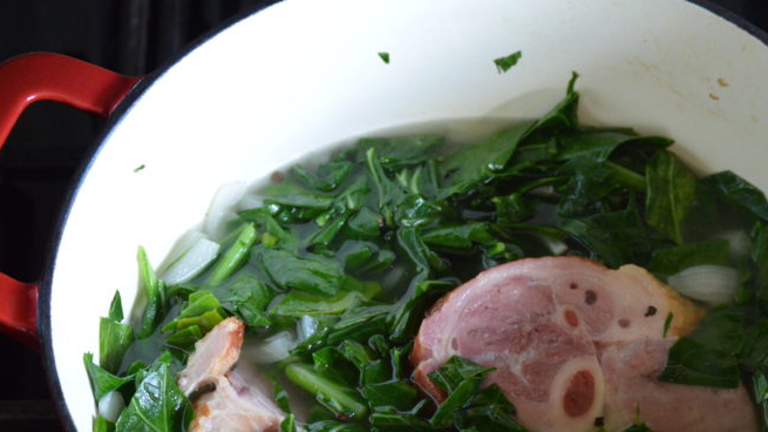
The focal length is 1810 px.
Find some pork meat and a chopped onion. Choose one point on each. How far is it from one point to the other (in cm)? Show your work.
Pork meat: pixel (583, 353), depth ~ 57.3 cm
Chopped onion: pixel (707, 283), depth ~ 58.7 cm
Offset in the image plane ~ 4.7 cm
Depth offset = 58.7 - 57.3 = 1.4 cm
Distance = sqrt(offset in the image plane**2 + depth offset**2) = sqrt(4.7**2 + 1.4**2) = 4.9 cm
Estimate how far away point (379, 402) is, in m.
0.56
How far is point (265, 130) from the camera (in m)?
0.61
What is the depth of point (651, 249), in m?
0.60
